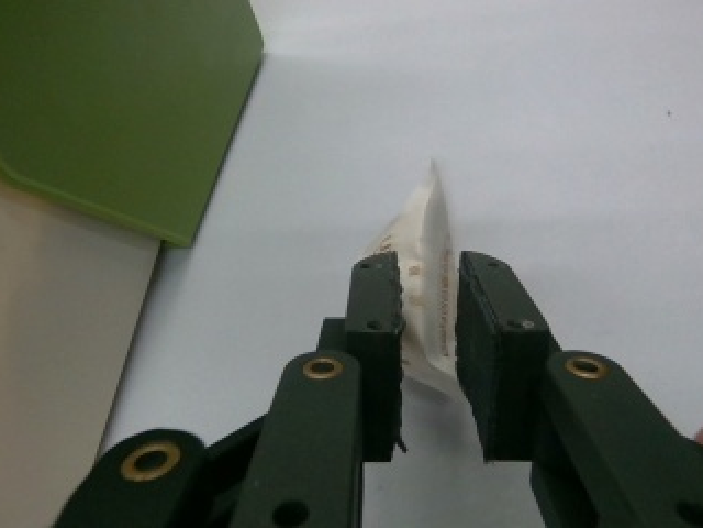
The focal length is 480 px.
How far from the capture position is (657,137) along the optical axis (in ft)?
0.53

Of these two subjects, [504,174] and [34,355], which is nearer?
[34,355]

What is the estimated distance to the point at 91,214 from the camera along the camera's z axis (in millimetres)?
129

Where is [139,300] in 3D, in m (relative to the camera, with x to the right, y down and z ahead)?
(-0.066, 0.011, 0.154)

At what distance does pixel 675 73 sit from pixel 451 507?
180 mm

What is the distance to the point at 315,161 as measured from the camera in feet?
0.61

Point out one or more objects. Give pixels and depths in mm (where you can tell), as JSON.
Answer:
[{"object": "beige box wall", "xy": [12, 364], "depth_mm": 111}, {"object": "green lid", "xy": [110, 100], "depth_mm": 133}, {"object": "packet", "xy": [422, 227]}]

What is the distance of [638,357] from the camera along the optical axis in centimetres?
12.0

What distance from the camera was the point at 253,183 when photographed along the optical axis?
18.4 cm

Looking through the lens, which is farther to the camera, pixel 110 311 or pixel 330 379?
pixel 110 311

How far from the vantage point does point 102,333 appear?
0.14m

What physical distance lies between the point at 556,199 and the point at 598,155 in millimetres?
26

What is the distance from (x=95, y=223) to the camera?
5.33 inches

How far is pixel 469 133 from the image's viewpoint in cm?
17.8

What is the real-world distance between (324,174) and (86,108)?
0.259 feet

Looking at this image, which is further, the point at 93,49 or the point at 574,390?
the point at 93,49

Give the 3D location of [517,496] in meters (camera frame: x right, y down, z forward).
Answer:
(0.039, 0.054, 0.108)

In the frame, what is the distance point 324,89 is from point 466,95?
0.06m
